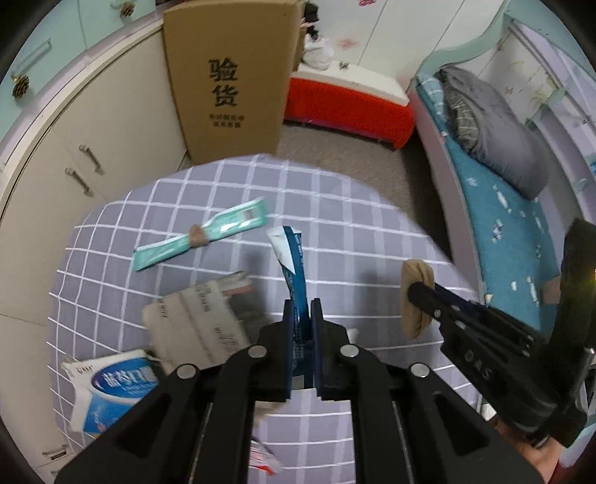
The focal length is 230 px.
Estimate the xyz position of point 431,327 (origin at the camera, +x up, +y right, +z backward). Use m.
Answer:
(-0.091, 0.150, -0.221)

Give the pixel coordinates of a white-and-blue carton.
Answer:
(111, 391)

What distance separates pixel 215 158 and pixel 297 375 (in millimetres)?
1112

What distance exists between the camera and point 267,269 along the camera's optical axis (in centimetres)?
21.5

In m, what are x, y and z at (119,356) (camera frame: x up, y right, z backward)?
(-0.092, -0.154, -0.133)

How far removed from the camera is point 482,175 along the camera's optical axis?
82.1cm

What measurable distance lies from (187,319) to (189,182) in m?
0.153

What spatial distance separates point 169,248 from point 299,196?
0.486ft

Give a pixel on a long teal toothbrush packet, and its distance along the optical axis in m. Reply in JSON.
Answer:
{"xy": [203, 232], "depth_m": 0.202}

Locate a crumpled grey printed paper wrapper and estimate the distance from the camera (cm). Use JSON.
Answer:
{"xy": [203, 321], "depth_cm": 17.5}

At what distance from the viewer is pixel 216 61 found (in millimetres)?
531

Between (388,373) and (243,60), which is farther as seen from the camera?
(243,60)

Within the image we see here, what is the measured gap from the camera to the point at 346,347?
0.257ft

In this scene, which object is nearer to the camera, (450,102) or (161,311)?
(161,311)

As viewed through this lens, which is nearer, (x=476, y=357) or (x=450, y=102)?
(x=476, y=357)

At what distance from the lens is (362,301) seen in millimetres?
220

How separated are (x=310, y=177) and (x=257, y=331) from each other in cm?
18.0

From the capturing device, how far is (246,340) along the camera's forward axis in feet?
0.582

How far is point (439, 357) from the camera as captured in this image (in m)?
0.209

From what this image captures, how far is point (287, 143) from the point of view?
1179 mm
